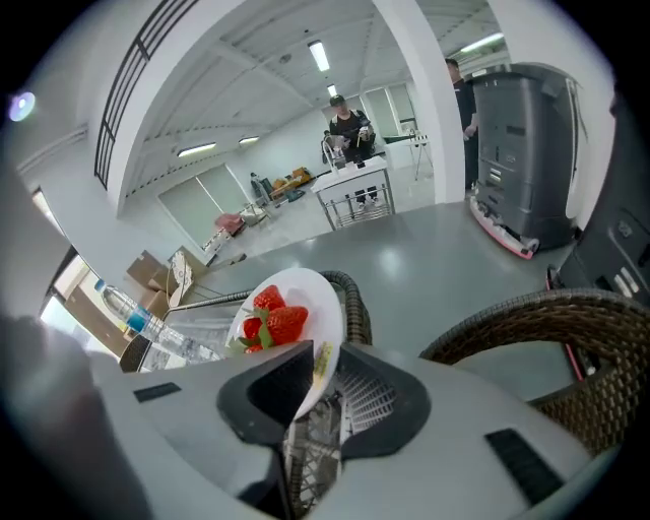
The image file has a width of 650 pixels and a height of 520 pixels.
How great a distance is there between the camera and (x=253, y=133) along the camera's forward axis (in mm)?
3630

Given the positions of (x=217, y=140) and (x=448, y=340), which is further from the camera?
(x=217, y=140)

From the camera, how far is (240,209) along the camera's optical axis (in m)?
4.88

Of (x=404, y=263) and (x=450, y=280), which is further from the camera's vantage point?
(x=404, y=263)

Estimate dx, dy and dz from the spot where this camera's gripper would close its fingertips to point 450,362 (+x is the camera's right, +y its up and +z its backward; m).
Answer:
(0.215, -0.108, -0.081)

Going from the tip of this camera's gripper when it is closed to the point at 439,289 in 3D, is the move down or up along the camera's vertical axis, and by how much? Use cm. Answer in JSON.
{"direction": "down", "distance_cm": 6.8}

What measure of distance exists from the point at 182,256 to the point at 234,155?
18.860ft

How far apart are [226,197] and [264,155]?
81.01 inches

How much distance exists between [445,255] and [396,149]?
3.38 metres

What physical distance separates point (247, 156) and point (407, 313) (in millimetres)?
6743

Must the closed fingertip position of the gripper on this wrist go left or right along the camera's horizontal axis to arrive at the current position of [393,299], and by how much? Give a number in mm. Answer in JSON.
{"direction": "right", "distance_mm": 353}

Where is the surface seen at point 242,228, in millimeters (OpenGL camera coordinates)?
(-2715, 1224, -4582)

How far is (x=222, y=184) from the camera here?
421.9 centimetres

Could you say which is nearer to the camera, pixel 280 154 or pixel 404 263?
pixel 404 263

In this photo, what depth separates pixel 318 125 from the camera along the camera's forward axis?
13.152 ft

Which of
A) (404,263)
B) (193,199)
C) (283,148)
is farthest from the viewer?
(283,148)

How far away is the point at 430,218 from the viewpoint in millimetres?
1045

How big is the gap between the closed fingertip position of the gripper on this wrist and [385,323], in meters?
0.66

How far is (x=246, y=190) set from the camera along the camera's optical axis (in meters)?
5.05

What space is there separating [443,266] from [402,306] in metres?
0.34

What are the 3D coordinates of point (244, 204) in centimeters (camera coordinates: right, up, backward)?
(-299.3, 224.6, -506.3)

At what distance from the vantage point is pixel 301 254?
1.41 meters

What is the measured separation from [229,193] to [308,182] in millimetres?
2829

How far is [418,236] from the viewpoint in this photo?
967 mm

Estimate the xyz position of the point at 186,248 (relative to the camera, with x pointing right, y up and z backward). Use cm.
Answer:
(-337.7, 41.8, -296.8)

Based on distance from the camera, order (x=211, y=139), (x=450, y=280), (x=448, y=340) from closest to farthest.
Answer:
(x=448, y=340), (x=450, y=280), (x=211, y=139)

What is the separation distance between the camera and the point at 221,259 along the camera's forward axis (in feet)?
11.38
